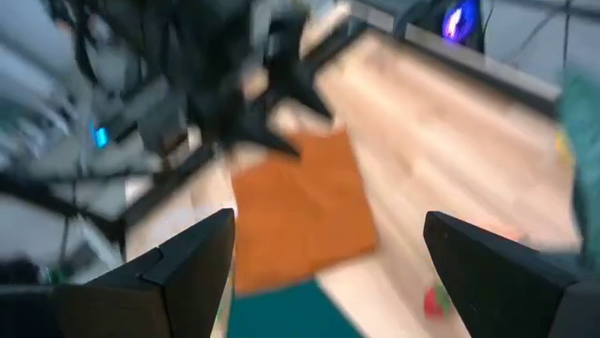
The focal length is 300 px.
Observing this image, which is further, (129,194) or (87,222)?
(129,194)

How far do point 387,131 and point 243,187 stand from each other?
270mm

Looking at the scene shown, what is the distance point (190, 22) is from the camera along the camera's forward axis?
0.224 m

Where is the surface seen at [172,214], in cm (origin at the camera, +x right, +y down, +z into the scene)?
(-27.9, 9.6, 67.6)

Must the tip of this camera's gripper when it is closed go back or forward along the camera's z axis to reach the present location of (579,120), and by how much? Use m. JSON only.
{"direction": "forward", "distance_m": 0.048}

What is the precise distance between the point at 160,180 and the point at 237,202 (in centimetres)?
28.7

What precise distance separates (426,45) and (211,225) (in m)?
0.578

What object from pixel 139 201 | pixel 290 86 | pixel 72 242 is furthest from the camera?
pixel 72 242

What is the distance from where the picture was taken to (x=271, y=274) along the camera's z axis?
0.452 meters

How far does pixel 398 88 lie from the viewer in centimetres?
53.3

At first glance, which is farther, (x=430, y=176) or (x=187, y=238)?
(x=430, y=176)

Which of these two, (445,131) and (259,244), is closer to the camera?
(445,131)

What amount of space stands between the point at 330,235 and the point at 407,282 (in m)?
0.122

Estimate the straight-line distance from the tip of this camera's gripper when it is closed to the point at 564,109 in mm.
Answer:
152

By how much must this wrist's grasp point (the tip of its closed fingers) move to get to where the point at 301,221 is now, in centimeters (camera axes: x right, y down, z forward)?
(-0.4, 5.9, 37.0)

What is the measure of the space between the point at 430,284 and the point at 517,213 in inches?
4.98

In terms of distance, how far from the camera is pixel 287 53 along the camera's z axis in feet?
0.826

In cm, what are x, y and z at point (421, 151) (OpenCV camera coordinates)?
(18.2, -2.9, 44.6)

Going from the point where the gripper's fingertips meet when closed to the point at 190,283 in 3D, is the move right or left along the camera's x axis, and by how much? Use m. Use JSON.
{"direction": "left", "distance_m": 0.036}

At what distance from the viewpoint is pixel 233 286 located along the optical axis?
482 mm

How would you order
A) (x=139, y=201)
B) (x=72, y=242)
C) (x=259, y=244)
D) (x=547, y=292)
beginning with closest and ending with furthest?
(x=547, y=292) → (x=259, y=244) → (x=139, y=201) → (x=72, y=242)

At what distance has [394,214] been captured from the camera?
0.417 m

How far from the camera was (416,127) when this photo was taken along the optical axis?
0.472 m

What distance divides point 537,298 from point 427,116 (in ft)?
1.471

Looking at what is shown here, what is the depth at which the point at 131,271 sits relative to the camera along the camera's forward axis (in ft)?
0.204

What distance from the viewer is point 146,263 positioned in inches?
2.60

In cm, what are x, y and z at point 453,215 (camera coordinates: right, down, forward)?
(19.4, 5.5, 37.7)
